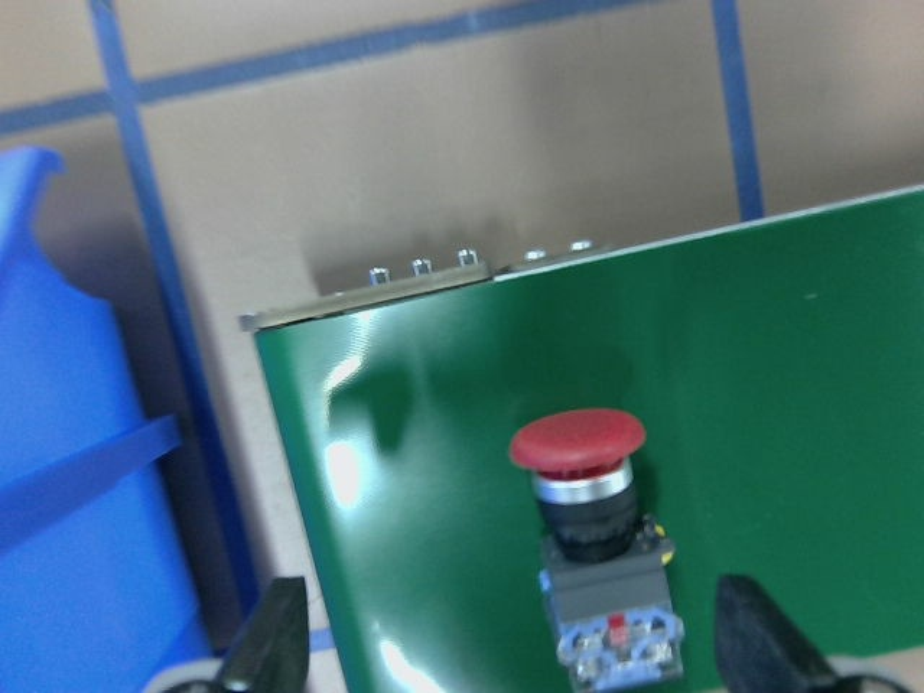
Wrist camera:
The true length of the red-capped button, not its pixel size, is 1.7 inches.
